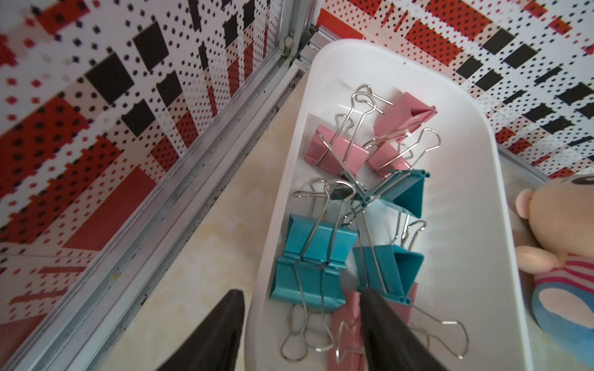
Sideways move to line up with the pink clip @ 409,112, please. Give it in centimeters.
Around 10.2 centimeters right.
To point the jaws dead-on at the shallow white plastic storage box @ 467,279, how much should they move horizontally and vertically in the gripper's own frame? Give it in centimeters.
The gripper should go 12.9 centimeters right and 4.5 centimeters down.
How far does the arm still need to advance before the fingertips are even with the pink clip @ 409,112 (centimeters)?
About 13.5 centimeters.
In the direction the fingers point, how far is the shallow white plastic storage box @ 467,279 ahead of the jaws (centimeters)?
It's 4.8 centimeters.
